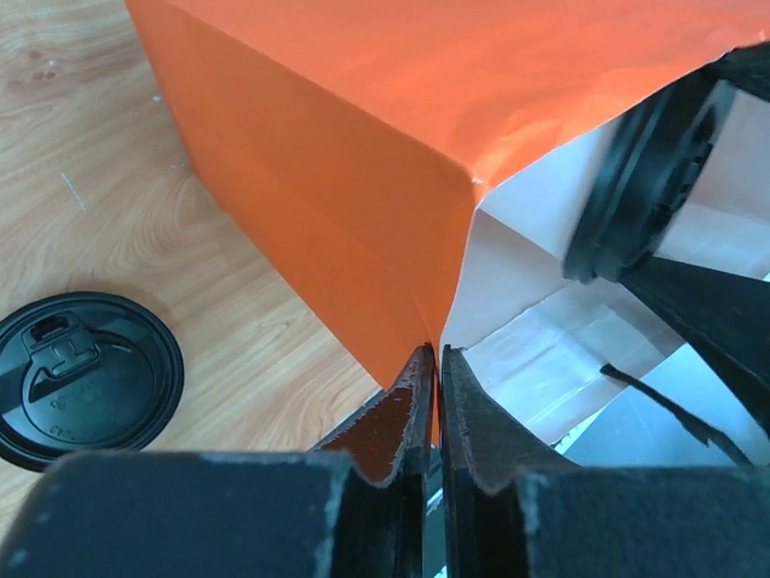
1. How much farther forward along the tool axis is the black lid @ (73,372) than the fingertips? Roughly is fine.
Roughly 6 cm
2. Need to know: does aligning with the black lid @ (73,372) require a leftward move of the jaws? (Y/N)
Y
